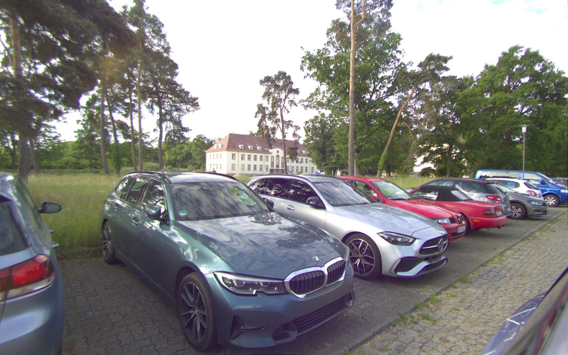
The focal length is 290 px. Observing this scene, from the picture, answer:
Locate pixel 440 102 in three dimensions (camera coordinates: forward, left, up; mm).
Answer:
(52816, -28813, 12358)

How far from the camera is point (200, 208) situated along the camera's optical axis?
4.56m

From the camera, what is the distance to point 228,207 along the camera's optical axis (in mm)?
4965

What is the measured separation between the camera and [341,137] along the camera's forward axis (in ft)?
165

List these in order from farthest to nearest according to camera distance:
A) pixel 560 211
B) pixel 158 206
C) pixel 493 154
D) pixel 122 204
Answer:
1. pixel 493 154
2. pixel 560 211
3. pixel 122 204
4. pixel 158 206

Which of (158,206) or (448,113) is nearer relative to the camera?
(158,206)

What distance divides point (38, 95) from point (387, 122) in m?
51.3

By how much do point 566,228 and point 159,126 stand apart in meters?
45.7

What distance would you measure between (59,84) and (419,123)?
162 ft

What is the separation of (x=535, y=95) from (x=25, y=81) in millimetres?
75150

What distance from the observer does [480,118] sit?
50.8m

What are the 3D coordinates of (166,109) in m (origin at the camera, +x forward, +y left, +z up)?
(45.75, 17.80, 9.76)

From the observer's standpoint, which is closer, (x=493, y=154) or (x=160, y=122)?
(x=160, y=122)

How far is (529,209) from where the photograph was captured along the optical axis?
11.0 meters

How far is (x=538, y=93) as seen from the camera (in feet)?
183

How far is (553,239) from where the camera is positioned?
7.29 metres

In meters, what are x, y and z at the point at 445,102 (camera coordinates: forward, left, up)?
(53.07, -29.78, 12.50)

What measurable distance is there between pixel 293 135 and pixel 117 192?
56.7m

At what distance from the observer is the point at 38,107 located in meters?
5.91

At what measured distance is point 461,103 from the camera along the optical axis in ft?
182

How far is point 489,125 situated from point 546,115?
38.7 ft

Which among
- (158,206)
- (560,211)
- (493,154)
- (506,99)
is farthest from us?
(493,154)

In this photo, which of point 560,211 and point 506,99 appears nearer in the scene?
point 560,211
